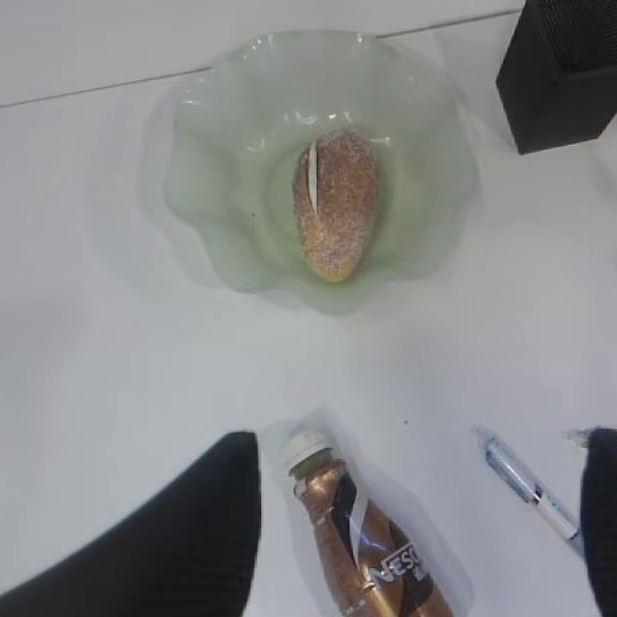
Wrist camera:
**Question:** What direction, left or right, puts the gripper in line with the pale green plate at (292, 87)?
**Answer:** left

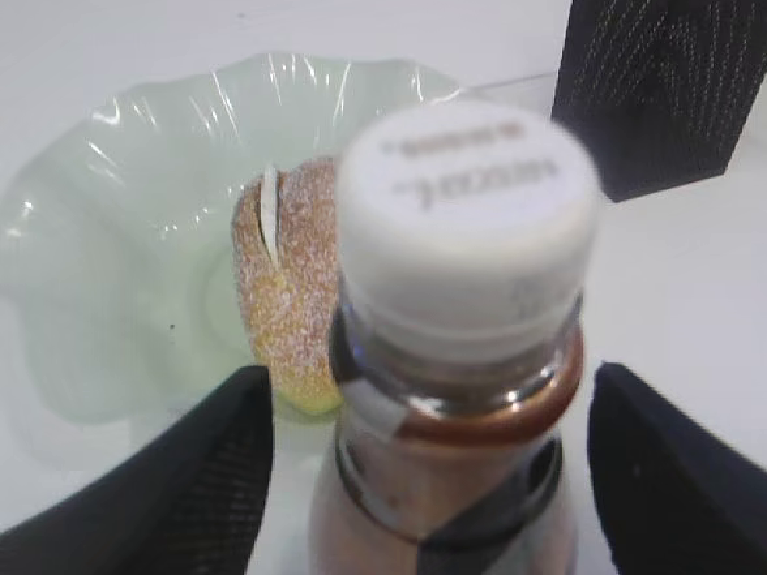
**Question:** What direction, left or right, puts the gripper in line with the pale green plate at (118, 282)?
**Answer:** left

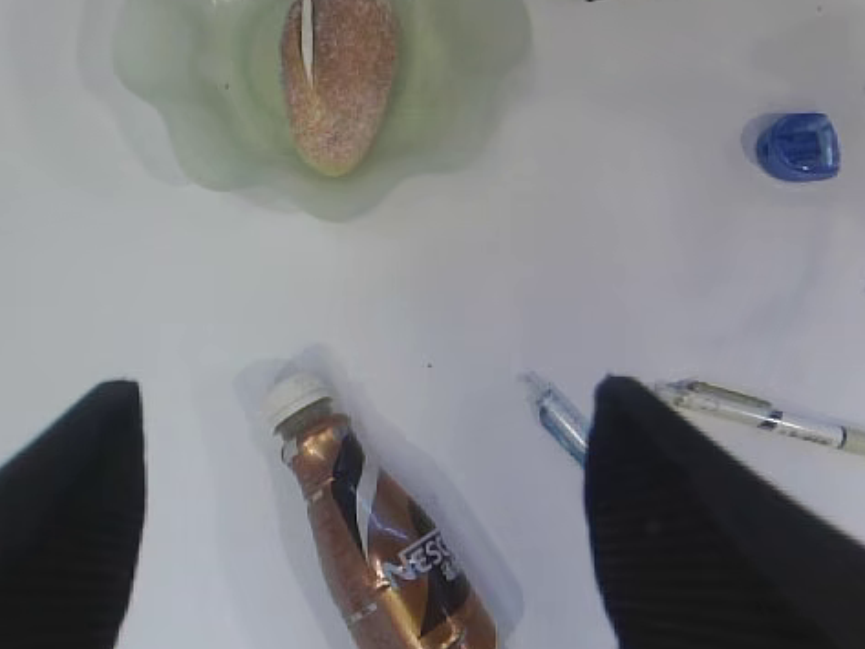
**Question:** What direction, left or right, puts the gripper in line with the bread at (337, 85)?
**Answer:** left

